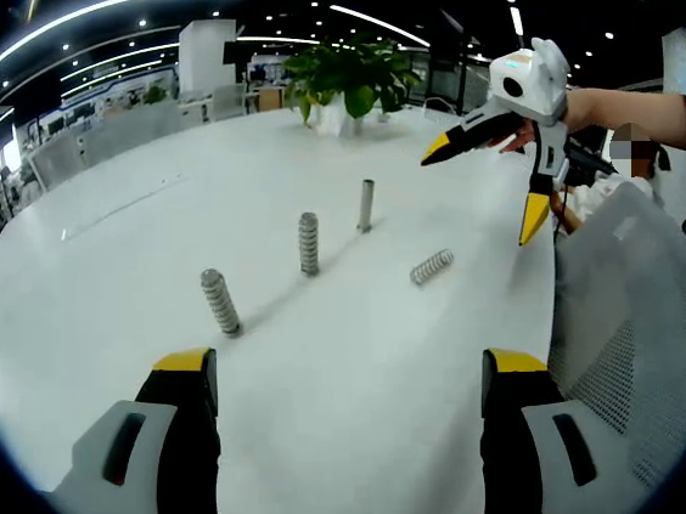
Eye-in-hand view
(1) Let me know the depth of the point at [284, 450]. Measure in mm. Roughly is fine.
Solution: Roughly 117 mm.
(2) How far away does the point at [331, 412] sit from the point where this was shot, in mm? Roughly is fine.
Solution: Roughly 139 mm.
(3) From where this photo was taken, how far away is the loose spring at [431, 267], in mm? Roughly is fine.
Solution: Roughly 232 mm.
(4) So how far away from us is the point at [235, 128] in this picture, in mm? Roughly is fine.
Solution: Roughly 777 mm.
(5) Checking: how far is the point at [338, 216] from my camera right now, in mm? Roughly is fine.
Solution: Roughly 315 mm.
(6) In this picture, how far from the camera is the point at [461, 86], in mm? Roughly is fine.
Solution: Roughly 1462 mm.
